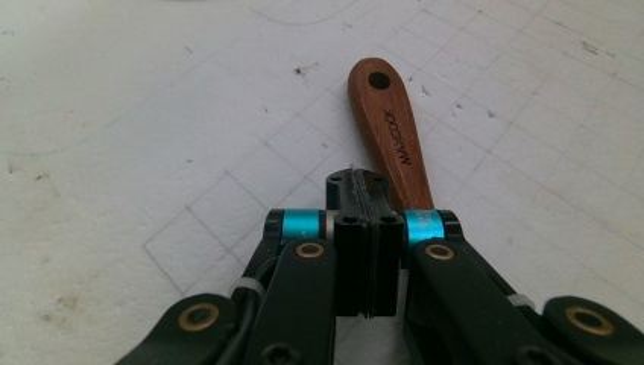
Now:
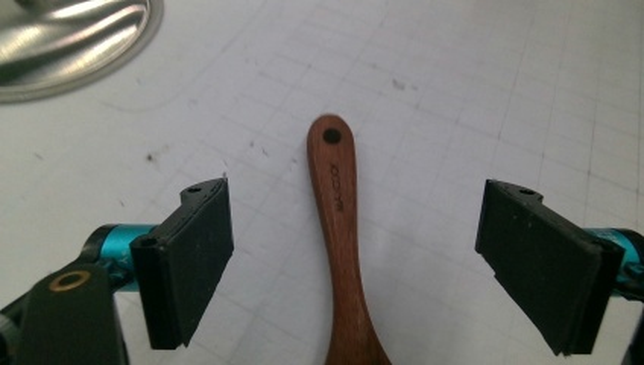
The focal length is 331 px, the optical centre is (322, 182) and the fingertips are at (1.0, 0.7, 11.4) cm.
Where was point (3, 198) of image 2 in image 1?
[154, 82]
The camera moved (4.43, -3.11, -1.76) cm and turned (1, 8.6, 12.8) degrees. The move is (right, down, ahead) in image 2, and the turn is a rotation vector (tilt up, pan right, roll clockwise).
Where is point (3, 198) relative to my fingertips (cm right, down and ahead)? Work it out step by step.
In image 1: (154, 82)
Lens distortion: small
Without the rotation = (154, 82) rotated by (-1, -8.6, -12.8) degrees = (67, 128)
Disparity in y = 128 − 198 = -70 px
Pixels from centre = 128 − 182 = -54 px
Depth = (focal length × move down − pixels from centre × move ahead) / disparity = (331 × (-3.11) − (-54) × (-1.76)) / (-70) = (-1029.41 − 95.04) / (-70) = -1124.45 / (-70) = 16.1 cm
Right of the camera ≈ -15.7 cm
Down from the camera ≈ 0.8 cm
From the fingertips = (right, down, depth) − fingertips = (-15.7, 0.8, 16.1) − (1.0, 0.7, 11.4) = (-16.7, 0.1, 4.7) cm
Between the fingers? no
